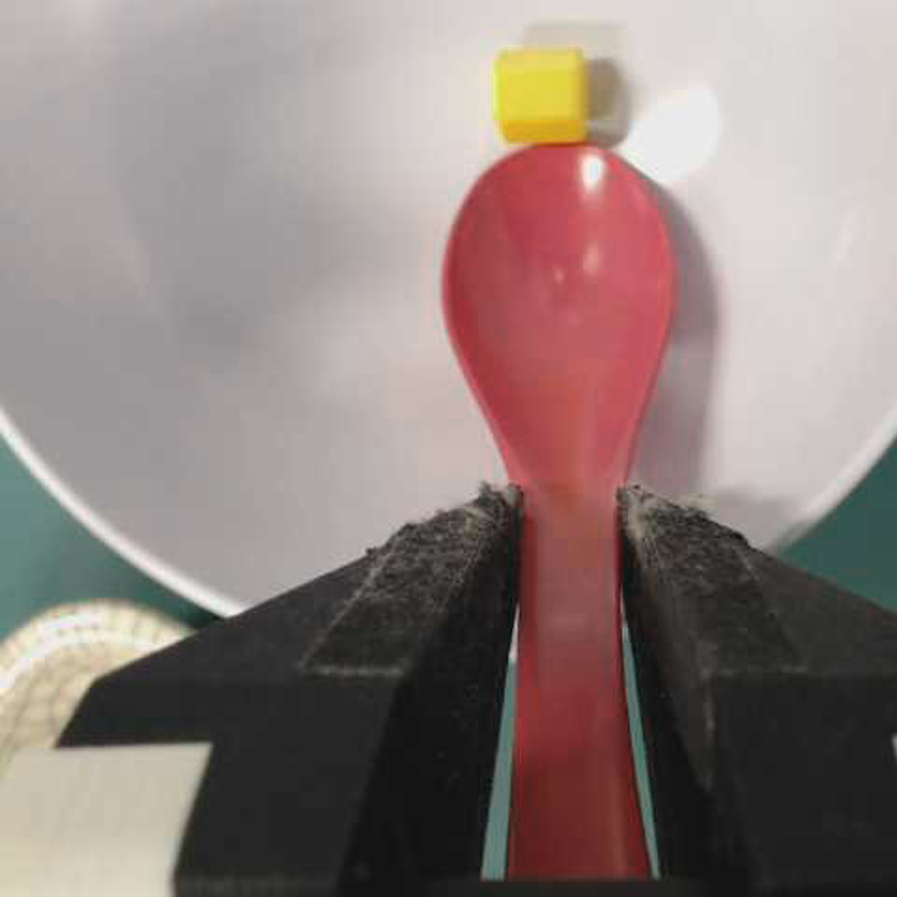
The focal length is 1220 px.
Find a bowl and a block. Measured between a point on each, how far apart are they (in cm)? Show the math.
Bowl: at (242, 283), depth ≈ 20.3 cm
Block: at (539, 92), depth ≈ 19.4 cm
Offset across the image ≈ 5.8 cm
Depth offset = 20.3 - 19.4 = 0.9 cm
Distance = sqrt(offset across the image^2 + depth offset^2) = sqrt(5.8^2 + 0.9^2) = 5.9 cm
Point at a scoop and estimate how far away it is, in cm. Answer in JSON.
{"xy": [563, 283], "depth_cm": 19.2}
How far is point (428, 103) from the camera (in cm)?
21.1
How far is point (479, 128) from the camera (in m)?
0.211
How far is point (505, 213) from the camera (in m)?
0.197
